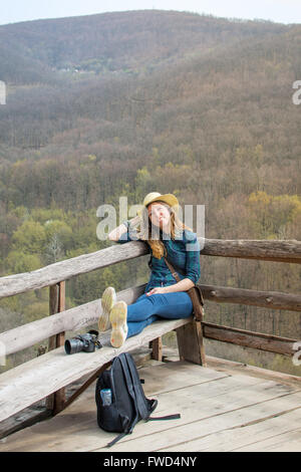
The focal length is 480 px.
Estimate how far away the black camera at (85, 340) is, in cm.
243.0
